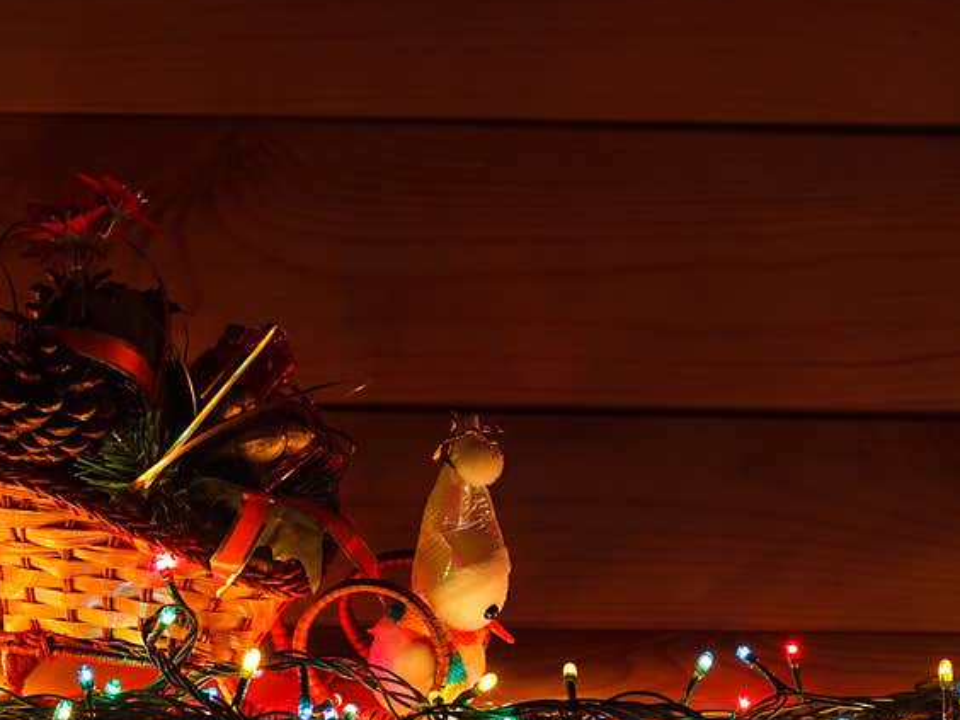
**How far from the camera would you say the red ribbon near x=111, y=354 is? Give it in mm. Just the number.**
938

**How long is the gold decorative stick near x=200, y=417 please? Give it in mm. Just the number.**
82

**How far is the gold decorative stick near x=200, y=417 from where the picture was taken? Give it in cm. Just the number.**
94.9

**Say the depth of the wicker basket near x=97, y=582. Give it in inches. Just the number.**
37.8

